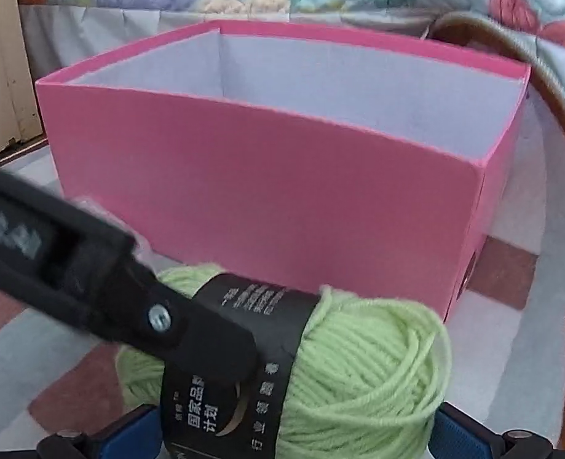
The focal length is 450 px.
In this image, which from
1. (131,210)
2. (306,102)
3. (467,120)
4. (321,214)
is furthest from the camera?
(306,102)

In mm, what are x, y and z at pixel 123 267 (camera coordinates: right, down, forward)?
(-33, 7, 91)

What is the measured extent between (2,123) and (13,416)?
0.388 m

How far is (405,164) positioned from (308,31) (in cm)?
25.1

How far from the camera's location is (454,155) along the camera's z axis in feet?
0.488

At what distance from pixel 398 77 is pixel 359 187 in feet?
0.676

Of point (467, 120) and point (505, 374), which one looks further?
point (467, 120)

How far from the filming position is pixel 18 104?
1.495 ft

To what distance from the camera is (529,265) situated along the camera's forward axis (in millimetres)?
278

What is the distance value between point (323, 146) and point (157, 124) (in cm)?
9.3

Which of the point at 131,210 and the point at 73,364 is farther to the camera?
the point at 131,210

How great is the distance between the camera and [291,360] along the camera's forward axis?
12.5cm

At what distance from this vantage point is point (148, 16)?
1.510 feet

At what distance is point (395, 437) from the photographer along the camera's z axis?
109 millimetres

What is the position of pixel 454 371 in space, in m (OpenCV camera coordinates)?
(0.086, 0.068, 0.208)

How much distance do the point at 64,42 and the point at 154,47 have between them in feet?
0.714

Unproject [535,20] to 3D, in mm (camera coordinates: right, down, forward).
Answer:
(182, -163, 276)

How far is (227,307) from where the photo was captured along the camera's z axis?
137 mm

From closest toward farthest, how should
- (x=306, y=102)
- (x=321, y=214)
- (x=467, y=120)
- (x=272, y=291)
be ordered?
1. (x=272, y=291)
2. (x=321, y=214)
3. (x=467, y=120)
4. (x=306, y=102)

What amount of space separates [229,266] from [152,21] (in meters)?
0.351

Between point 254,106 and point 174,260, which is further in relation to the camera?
point 174,260

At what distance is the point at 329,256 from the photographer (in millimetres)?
206

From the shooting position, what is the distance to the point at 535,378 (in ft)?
0.662
